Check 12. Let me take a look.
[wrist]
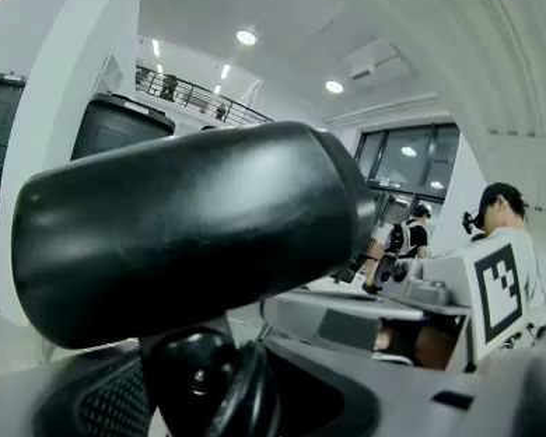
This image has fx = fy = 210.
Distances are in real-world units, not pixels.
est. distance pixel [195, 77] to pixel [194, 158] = 23.7 feet
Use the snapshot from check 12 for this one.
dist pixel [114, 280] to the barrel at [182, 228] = 0.1 feet
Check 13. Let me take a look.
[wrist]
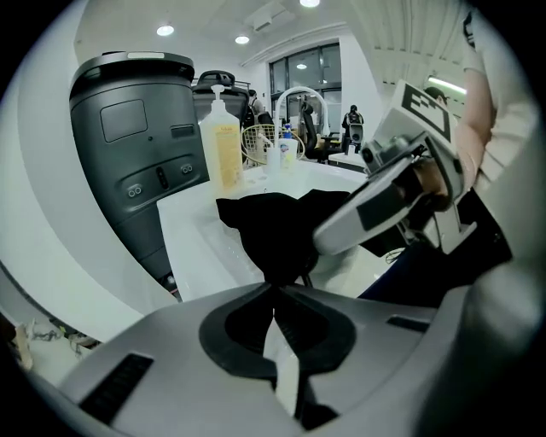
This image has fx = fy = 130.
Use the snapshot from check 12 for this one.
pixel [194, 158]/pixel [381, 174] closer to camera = Pixel [194, 158]
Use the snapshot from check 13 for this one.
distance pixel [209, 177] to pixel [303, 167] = 1.4 feet
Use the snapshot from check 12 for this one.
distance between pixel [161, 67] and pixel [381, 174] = 23.6 feet
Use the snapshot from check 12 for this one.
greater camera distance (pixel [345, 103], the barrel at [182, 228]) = Pixel [345, 103]
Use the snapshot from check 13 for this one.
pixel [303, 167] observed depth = 1.9 feet
